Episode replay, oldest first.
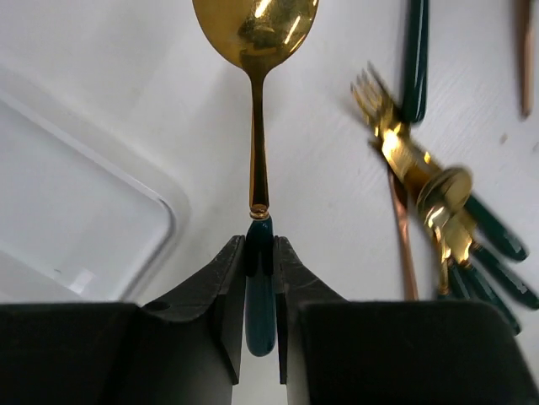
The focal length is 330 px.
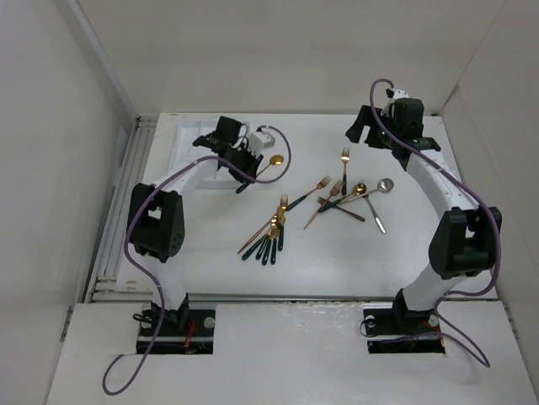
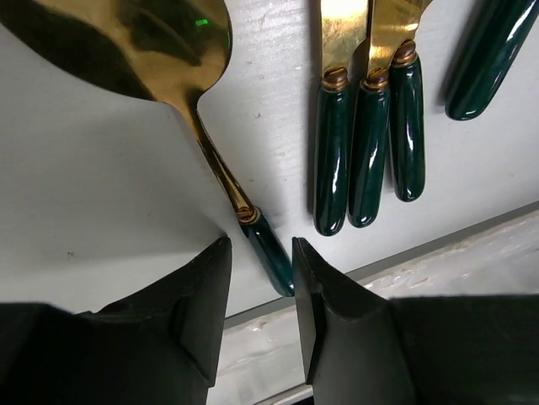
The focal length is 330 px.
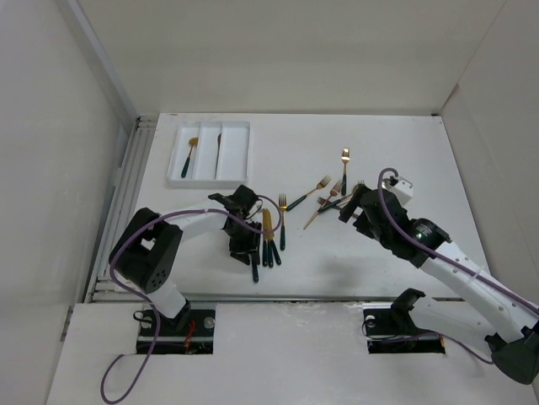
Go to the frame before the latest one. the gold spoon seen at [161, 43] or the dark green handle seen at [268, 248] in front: The gold spoon
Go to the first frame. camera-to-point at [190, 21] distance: 20.6 centimeters
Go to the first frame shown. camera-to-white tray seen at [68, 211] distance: 22.2 centimeters
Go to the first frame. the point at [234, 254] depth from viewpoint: 11.8 centimeters
